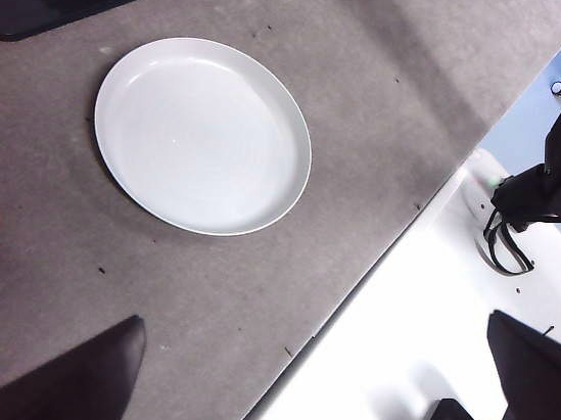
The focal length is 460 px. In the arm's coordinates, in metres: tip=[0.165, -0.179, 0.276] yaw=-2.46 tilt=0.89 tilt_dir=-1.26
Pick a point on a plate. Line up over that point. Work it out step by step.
Plate: pixel (204, 141)
Going straight down, the gripper lands at: (170, 399)
Error right in the picture ~ -0.002 m
Error up in the picture ~ 0.212 m
Picture right, in the arm's axes = (cos(yaw), sin(yaw)) = (cos(-2.46), sin(-2.46)) = (-0.777, -0.630)
Picture up, in the arm's axes = (-sin(yaw), cos(yaw)) = (0.630, -0.777)
Move = error right * picture right + error up * picture up = -0.002 * (-0.777, -0.630) + 0.212 * (0.630, -0.777) = (0.135, -0.163) m
Goal = tip + move = (0.165, -0.179) + (0.135, -0.163) = (0.300, -0.342) m
Length of the move = sqrt(0.135**2 + (-0.163)**2) = 0.212 m
Lined up before moving (within 0.02 m)? 0.212 >= 0.02, so no
